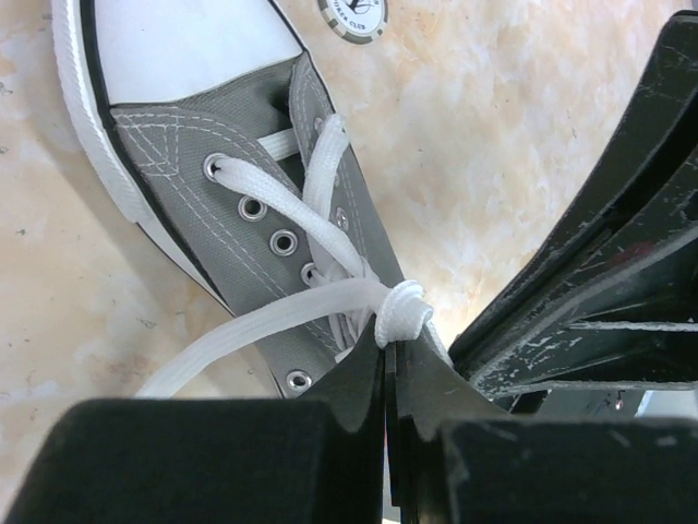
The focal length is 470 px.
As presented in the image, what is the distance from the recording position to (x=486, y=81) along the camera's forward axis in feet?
0.93

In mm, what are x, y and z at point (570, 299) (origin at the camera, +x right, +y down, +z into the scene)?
(60, 10, 122)

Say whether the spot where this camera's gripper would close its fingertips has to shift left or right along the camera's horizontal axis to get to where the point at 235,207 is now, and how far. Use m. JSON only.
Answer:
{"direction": "left", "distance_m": 0.051}

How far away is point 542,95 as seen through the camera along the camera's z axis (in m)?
0.32

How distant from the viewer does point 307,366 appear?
0.560 feet

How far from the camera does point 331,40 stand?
223mm

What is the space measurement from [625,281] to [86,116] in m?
0.17

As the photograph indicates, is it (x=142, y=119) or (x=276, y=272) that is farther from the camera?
(x=276, y=272)

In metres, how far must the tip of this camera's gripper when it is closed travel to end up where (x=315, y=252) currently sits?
0.04

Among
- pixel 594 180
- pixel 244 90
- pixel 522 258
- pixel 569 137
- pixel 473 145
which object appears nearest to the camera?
pixel 594 180

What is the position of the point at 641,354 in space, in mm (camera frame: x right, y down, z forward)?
(95, 30, 144)

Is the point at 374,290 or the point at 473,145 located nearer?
the point at 374,290

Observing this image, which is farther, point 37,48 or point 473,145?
point 473,145

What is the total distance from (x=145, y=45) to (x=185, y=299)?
92mm

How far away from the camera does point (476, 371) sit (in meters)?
0.13

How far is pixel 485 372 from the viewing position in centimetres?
13.0

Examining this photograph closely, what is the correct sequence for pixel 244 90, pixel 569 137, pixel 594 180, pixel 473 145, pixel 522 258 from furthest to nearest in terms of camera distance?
pixel 569 137
pixel 522 258
pixel 473 145
pixel 244 90
pixel 594 180

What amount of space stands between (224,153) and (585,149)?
0.994ft

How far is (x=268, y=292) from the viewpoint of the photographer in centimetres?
16.5

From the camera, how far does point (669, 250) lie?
11.2 centimetres

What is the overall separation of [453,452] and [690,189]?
11.5 cm

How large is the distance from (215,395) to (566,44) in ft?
1.09

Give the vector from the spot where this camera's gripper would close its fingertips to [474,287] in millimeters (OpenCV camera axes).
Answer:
(63, -4, 134)

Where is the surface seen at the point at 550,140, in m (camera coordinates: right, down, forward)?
(0.144, -0.087, 0.323)

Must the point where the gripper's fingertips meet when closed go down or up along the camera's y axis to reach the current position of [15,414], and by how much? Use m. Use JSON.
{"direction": "down", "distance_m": 0.030}

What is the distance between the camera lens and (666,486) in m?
0.03

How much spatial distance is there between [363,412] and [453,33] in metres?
0.26
